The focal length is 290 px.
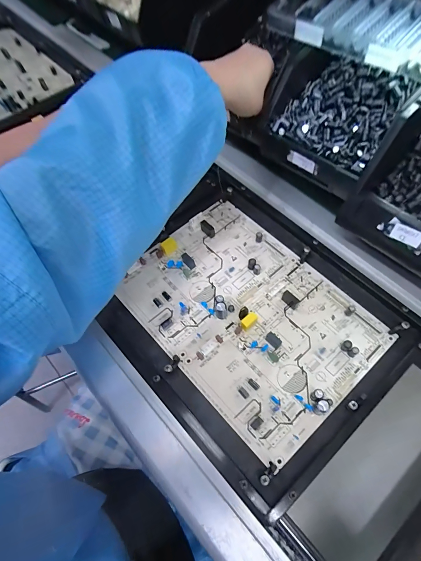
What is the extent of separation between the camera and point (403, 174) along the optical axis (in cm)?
35.2

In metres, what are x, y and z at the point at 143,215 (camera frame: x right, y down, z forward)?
(-0.059, -0.055, 0.277)

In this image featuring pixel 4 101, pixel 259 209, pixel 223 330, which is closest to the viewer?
pixel 223 330

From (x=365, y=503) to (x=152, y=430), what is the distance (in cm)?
27.5

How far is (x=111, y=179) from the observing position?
25.2cm

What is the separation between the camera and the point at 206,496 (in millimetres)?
232

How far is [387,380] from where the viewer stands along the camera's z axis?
272 millimetres

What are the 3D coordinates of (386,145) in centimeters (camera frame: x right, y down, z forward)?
(17.4, -12.8, 29.3)

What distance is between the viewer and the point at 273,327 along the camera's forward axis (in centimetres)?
32.1

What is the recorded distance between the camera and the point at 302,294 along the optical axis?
1.118ft

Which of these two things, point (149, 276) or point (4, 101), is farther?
point (4, 101)

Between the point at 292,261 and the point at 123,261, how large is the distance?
0.201 meters

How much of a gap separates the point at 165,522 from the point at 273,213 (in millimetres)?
460

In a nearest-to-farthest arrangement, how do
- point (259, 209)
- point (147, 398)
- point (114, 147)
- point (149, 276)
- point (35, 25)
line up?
point (114, 147) → point (147, 398) → point (149, 276) → point (259, 209) → point (35, 25)

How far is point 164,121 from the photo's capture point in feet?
0.884

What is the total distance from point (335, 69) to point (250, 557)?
53.3cm

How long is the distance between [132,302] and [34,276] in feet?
0.487

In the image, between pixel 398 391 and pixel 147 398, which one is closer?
pixel 147 398

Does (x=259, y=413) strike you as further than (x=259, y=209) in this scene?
No

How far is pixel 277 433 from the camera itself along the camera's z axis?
261mm

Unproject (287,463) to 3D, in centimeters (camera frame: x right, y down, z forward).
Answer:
(7.3, 17.6, 24.7)

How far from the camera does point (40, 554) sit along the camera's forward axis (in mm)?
208
